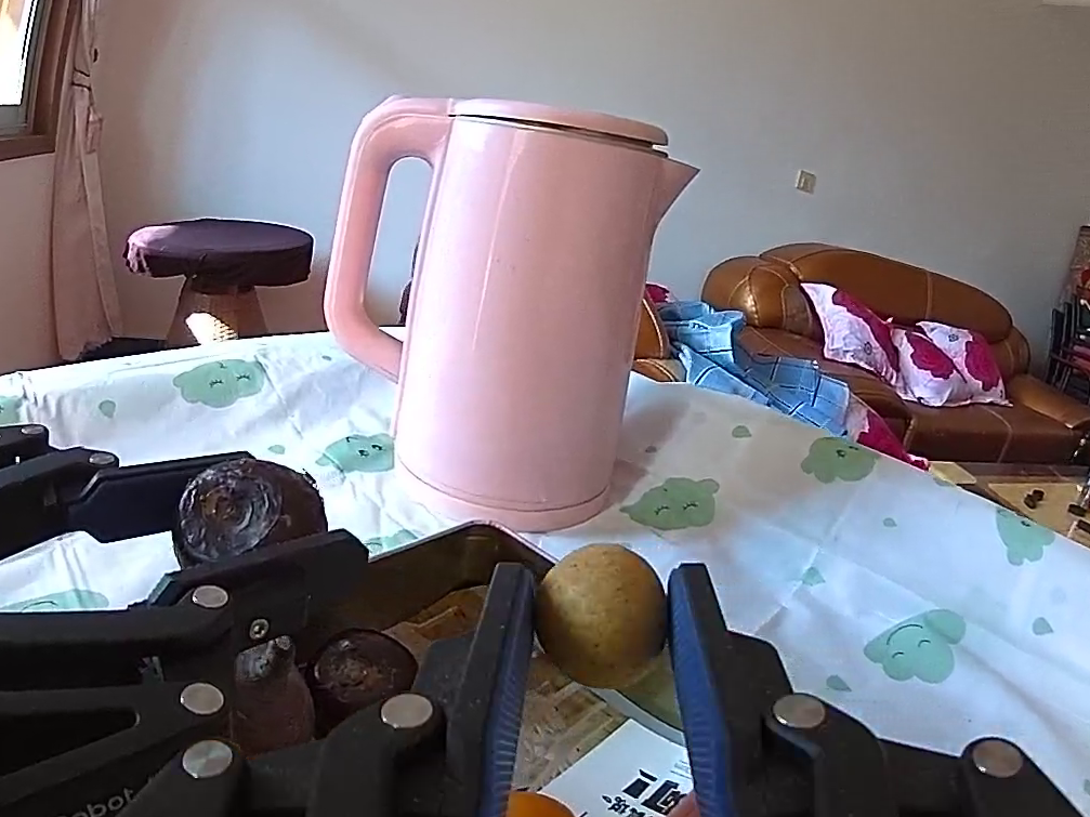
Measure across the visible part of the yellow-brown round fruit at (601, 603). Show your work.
True size ~ 2.6 cm
Edges: (601, 544), (601, 687)
Apparent size = 687 - 544 = 143 px
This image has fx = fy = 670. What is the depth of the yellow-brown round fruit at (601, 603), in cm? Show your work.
Depth = focal length * true size / apparent size = 670 * 2.6 / 143 = 12.2 cm
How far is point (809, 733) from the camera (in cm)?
7.2
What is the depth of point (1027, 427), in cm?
252.1
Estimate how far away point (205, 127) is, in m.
1.911
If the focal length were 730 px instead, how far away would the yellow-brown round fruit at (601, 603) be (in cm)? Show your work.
Depth = focal length * true size / apparent size = 730 * 2.6 / 143 = 13.3 cm
